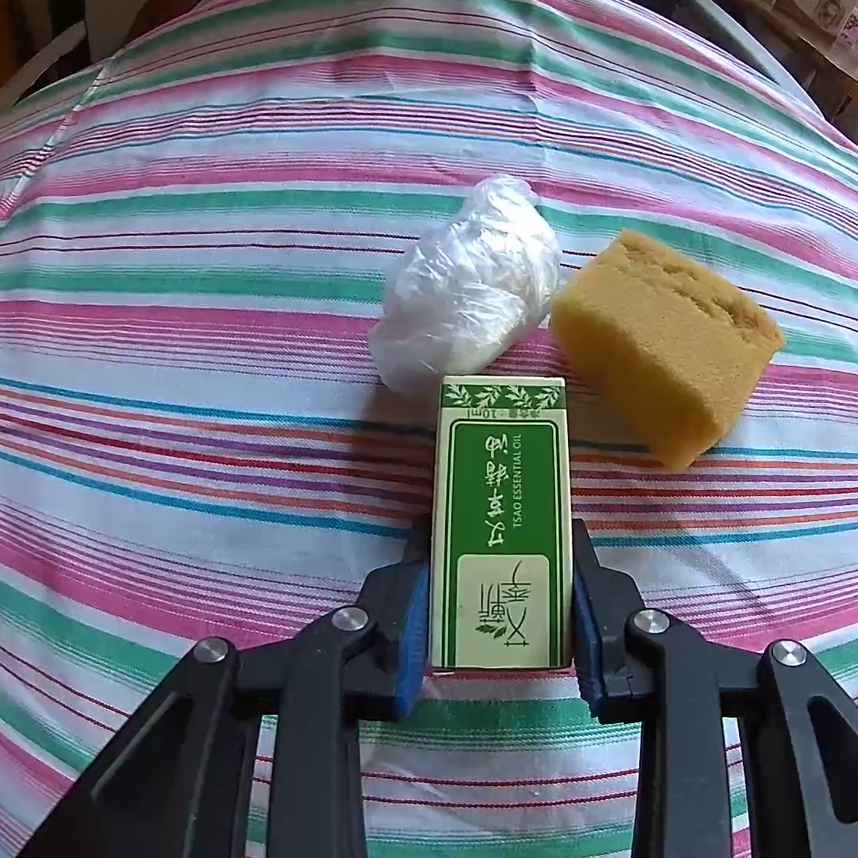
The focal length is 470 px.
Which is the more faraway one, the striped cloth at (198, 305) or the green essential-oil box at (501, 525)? the striped cloth
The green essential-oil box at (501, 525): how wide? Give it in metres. 0.031 m
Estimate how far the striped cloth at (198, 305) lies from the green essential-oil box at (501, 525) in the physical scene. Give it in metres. 0.136 m
